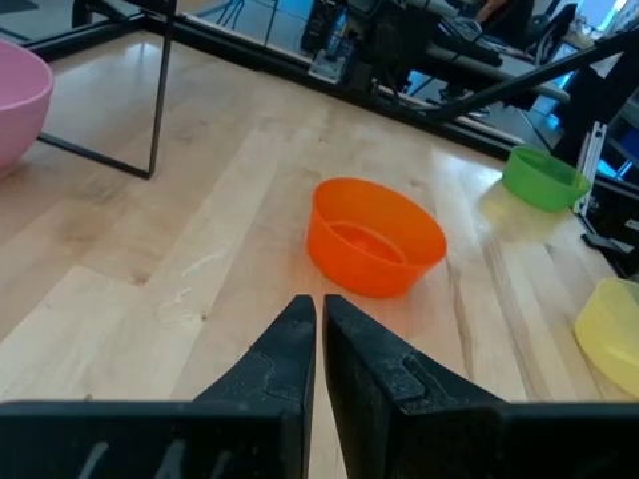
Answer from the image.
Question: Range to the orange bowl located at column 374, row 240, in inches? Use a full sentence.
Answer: Along the camera's viewing axis, the orange bowl located at column 374, row 240 is 15.9 in out.

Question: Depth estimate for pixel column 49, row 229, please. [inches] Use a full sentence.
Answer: Pixel column 49, row 229 has a depth from the camera of 10.7 in.

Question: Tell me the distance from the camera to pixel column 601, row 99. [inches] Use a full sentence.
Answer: The z-distance from the camera to pixel column 601, row 99 is 28.0 in.

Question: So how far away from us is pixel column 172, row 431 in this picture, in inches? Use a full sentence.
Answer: By my estimate, pixel column 172, row 431 is 1.3 in from the camera.

